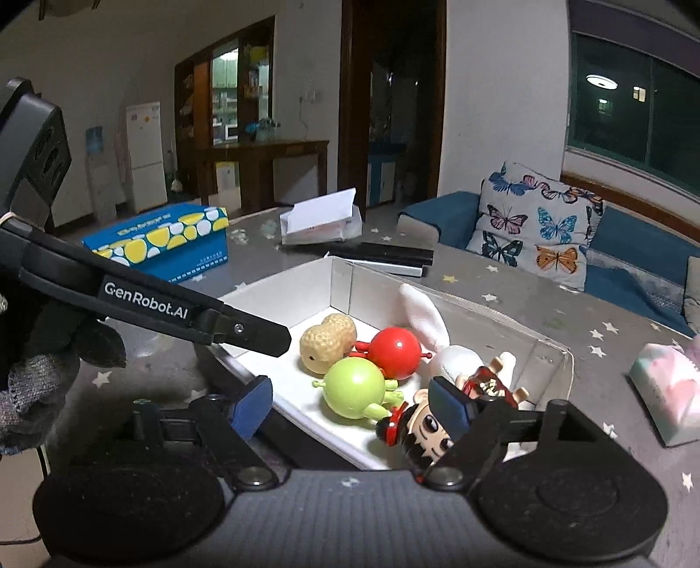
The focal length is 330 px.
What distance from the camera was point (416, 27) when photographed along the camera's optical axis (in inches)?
95.14

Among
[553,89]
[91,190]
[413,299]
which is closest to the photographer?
[413,299]

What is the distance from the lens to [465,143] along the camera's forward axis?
179.4 cm

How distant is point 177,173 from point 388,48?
3.266 meters

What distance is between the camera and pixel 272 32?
220.2cm

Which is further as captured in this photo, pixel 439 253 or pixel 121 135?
pixel 121 135

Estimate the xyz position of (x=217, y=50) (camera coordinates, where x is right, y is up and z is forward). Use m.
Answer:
(-1.605, 3.069, 2.802)

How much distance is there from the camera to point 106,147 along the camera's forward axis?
3.036 metres

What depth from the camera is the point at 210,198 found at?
3.526 metres

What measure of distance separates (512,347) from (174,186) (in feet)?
15.425

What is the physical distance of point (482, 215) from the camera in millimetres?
1546

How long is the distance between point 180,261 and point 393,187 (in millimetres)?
3460

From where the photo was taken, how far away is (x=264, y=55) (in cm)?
249.1

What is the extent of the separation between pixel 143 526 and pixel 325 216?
0.515 metres

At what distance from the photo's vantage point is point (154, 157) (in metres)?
3.356

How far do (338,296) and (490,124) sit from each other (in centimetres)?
186.8

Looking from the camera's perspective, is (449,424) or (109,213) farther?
(109,213)

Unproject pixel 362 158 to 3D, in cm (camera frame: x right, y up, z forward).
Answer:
(10.2, 121.9, 256.8)

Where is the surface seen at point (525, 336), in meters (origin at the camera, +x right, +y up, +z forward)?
(0.156, -0.030, 0.258)

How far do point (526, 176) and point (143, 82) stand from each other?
186.55 inches

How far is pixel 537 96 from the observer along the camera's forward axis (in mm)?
1381

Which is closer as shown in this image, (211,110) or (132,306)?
(132,306)

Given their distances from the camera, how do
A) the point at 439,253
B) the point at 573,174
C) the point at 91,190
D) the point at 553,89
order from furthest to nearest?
the point at 91,190, the point at 573,174, the point at 553,89, the point at 439,253
